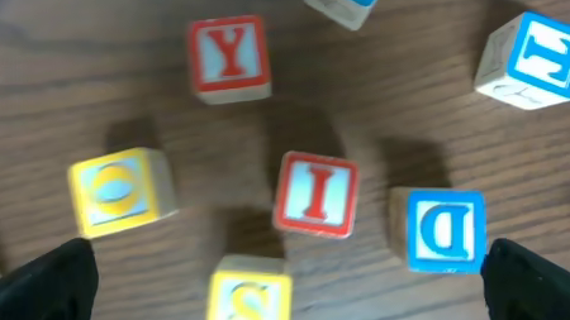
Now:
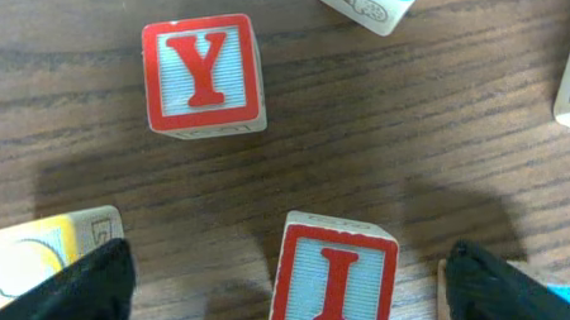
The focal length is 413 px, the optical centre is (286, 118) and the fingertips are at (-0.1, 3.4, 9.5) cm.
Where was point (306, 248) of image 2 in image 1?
[298, 167]
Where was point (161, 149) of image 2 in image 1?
[195, 112]
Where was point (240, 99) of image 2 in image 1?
[255, 71]
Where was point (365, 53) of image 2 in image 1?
[341, 43]
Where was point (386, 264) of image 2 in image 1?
[351, 178]
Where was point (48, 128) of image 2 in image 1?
[114, 96]
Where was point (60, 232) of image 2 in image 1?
[138, 160]
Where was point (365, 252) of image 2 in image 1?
[337, 169]
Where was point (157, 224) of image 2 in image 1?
[193, 165]
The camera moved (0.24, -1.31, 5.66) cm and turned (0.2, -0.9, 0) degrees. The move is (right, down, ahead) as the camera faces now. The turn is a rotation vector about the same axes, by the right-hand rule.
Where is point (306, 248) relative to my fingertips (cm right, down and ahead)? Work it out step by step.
In image 1: (298, 167)
Lens distortion: small
With the camera's turn undone = (298, 167) rotated by (-0.2, 0.9, 0) degrees = (305, 168)
Parallax in y = 168 - 248 = -80 px
Pixels from centre = 168 - 118 = 50 px
Depth = (focal length * move down - pixels from centre * move ahead) / parallax = (413 * (-1.31) - 50 * 5.66) / (-80) = (-541.03 - 283) / (-80) = -824.03 / (-80) = 10.3 cm
Right of the camera = (x - centre x) * depth / focal length = (306 - 286) * 10.3 / 413 = 0.5 cm
Down from the camera = (y - centre y) * depth / focal length = (248 - 118) * 10.3 / 413 = 3.2 cm
Offset = (right, down, depth) - fingertips = (0.5, 3.2, 10.3) - (-0.1, 3.4, 9.5) = (0.6, -0.2, 0.8) cm
Would the fingertips close on that exact spot? maybe
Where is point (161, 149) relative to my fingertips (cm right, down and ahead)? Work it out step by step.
In image 1: (195, 112)
Lens distortion: small
With the camera's turn undone = (195, 112) rotated by (-0.2, 0.9, 0) degrees = (202, 113)
Parallax in x = 202 - 161 = 41 px
Pixels from centre = 202 - 286 = -84 px
Depth = (focal length * move right - pixels from centre * move ahead) / parallax = (413 * 0.24 - (-84) * 5.66) / 41 = (99.12 - (-475.44)) / 41 = 574.56 / 41 = 14.0 cm
Right of the camera = (x - centre x) * depth / focal length = (161 - 286) * 14.0 / 413 = -4.2 cm
Down from the camera = (y - centre y) * depth / focal length = (149 - 118) * 14.0 / 413 = 1.1 cm
Offset = (right, down, depth) - fingertips = (-4.2, 1.1, 14.0) - (-0.1, 3.4, 9.5) = (-4.1, -2.3, 4.5) cm
Would the fingertips close on that exact spot? no
